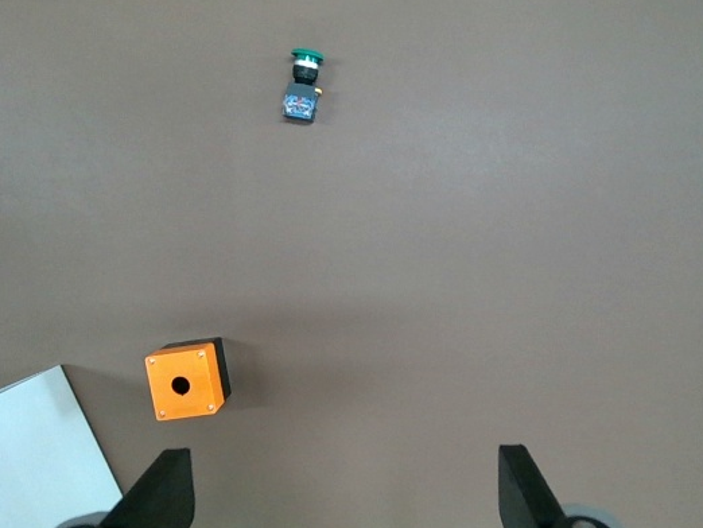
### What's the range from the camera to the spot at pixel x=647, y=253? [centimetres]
62.4

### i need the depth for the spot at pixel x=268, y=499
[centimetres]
69.1

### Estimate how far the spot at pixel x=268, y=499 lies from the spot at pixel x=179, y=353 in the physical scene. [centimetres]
23.9

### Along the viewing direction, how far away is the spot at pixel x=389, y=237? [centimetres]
64.4

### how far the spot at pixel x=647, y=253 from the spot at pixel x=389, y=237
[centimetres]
32.0

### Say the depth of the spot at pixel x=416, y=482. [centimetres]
67.5

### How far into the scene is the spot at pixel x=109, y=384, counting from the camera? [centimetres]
68.7

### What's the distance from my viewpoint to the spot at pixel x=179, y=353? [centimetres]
61.1

